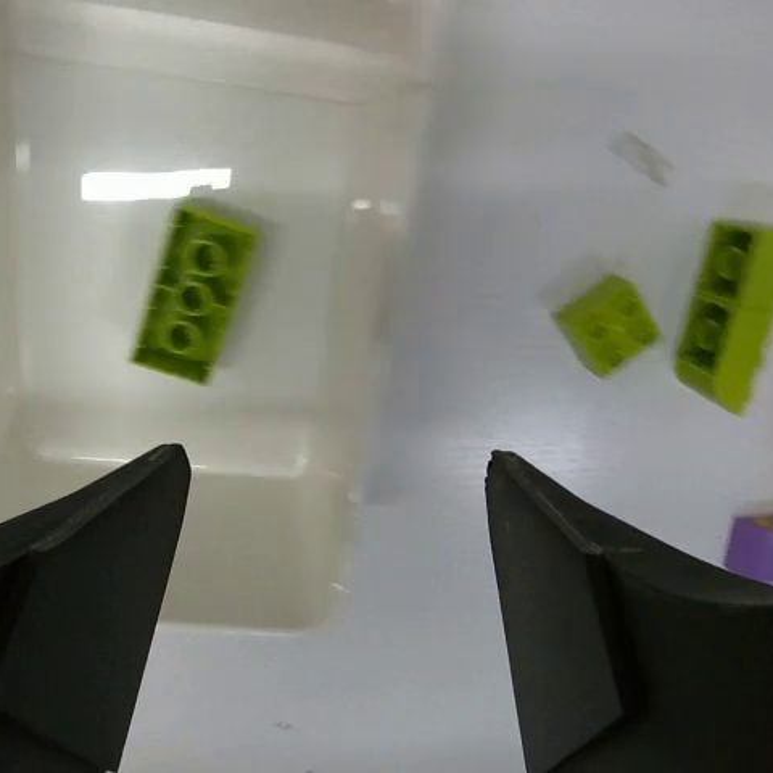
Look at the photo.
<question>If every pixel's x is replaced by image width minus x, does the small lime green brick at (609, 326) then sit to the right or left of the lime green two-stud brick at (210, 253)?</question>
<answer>left</answer>
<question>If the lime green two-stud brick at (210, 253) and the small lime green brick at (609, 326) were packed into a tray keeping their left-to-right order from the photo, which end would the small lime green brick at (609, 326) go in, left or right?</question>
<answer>right</answer>
